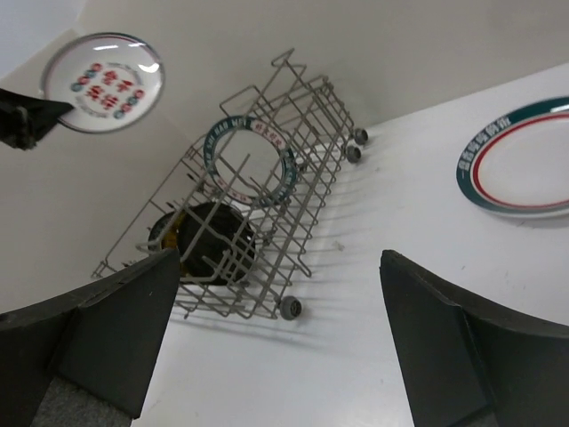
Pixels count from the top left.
Q1. Give me the width of the small wheel at pixel (289, 307), please.
A1. 1.3 inches

Q2. Where along the depth axis is the small wheel at pixel (289, 307), counting from the camera?
A2. 19.5 inches

Q3. Hey, which is nearer the camera, the rack or the blue-lettered plate at pixel (512, 171)?
A3. the blue-lettered plate

